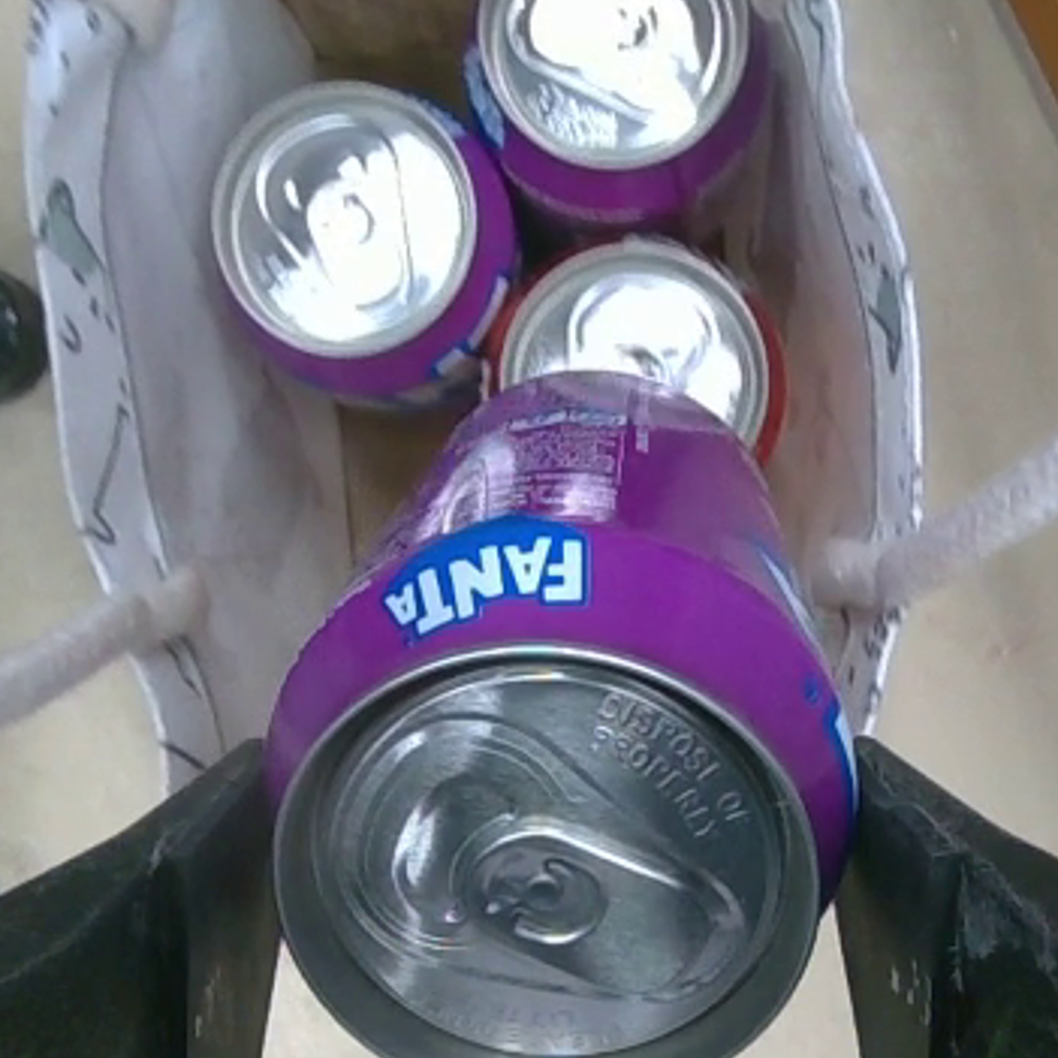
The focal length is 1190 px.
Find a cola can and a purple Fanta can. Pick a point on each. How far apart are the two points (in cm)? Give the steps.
Cola can: at (634, 302), depth ≈ 23.8 cm
Purple Fanta can: at (562, 761), depth ≈ 11.3 cm
Offset across the image ≈ 8.0 cm
Depth offset = 23.8 − 11.3 = 12.5 cm
Straight-line distance = √(offset across the image² + depth offset²) = √(8.0² + 12.5²) = 14.8 cm
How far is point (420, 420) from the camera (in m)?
0.35
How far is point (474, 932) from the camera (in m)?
0.12
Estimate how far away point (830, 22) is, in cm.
18.8
